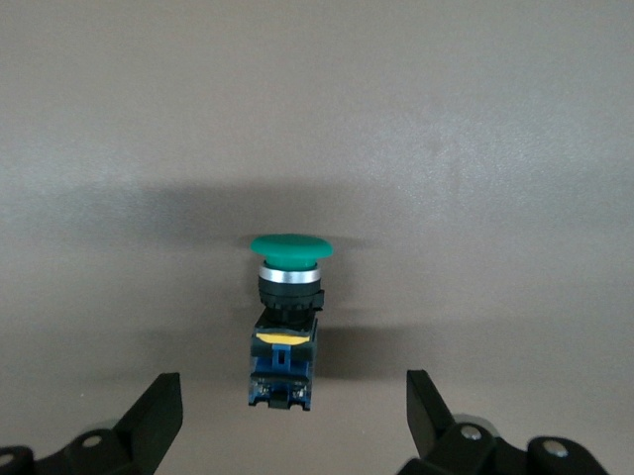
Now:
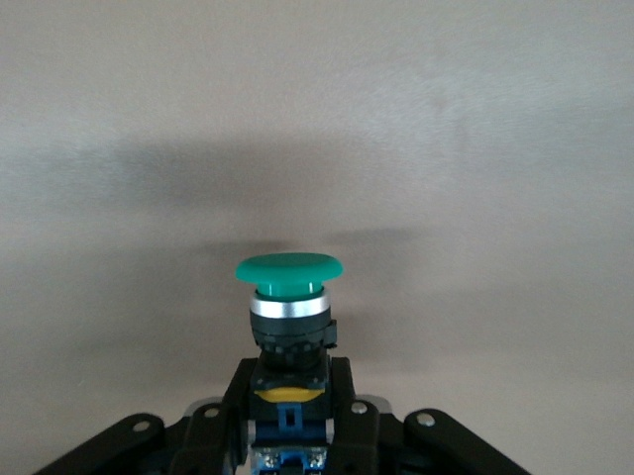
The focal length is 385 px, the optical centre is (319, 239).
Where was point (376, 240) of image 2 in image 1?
[372, 271]
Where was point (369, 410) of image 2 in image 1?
on the gripper
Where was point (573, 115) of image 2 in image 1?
[559, 162]
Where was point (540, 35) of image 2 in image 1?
[527, 90]
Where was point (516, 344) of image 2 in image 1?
[507, 381]
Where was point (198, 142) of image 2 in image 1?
[212, 172]
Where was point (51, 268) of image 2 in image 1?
[68, 281]
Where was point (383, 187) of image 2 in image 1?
[380, 221]
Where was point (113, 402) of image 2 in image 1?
[112, 415]
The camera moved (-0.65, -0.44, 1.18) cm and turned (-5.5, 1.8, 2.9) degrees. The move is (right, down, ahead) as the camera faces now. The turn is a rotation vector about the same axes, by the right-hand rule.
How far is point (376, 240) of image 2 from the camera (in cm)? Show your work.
Match in image 1: (372, 271)
Lens distortion: small
Without the rotation = (372, 271) rotated by (5.5, -1.8, -2.9) degrees = (360, 232)
Disparity in x = 360 - 376 = -16 px
Pixels from centre = 360 - 319 = 41 px
Depth = (focal length * move right - pixels from centre * move ahead) / disparity = (385 * (-0.65) - 41 * 1.18) / (-16) = (-250.25 - 48.38) / (-16) = -298.63 / (-16) = 18.7 cm
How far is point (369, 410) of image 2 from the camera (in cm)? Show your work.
Match in image 1: it moves with the camera, so can't triangulate
Depth by eye ≈ 11.6 cm
